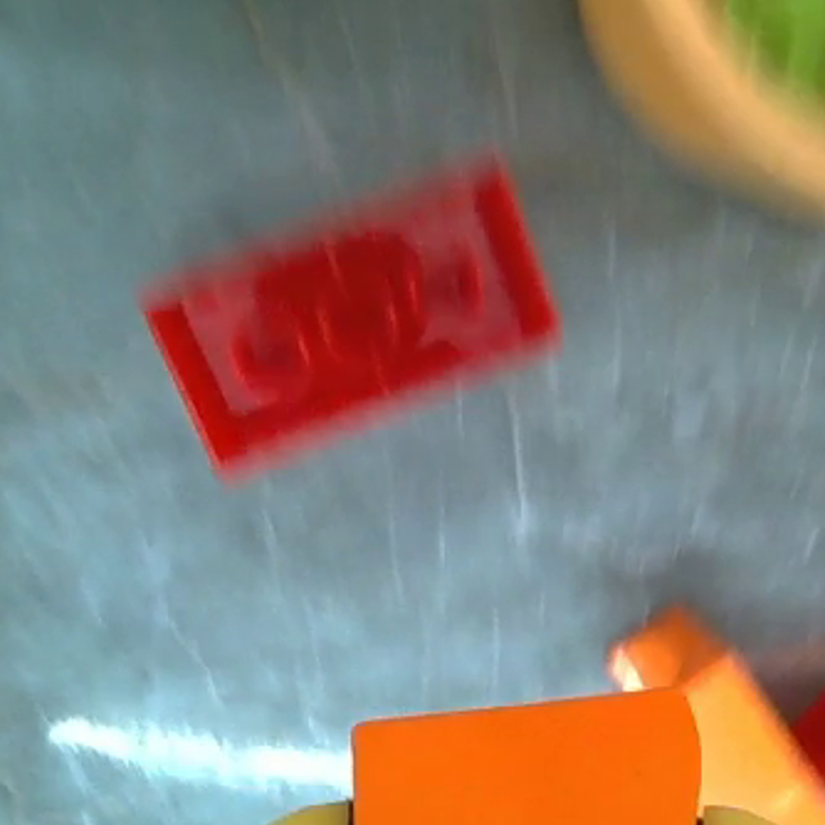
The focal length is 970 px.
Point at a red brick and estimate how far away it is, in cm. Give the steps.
Pixel: (349, 309)
Opposite edges: (178, 388), (535, 249)
Size in pixels = sqrt((535 - 178)^2 + (388 - 249)^2) = 383 px
Physical size ≈ 6.4 cm
Depth = focal length * physical size / size in pixels = 970 * 6.4 / 383 = 16.2 cm
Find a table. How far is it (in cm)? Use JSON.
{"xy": [28, 608], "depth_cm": 18.5}
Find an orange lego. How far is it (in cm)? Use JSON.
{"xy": [519, 821], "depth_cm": 7.6}
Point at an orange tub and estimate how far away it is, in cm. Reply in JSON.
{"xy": [722, 114], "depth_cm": 12.7}
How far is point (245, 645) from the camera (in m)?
0.194
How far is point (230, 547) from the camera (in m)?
0.190
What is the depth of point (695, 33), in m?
0.121
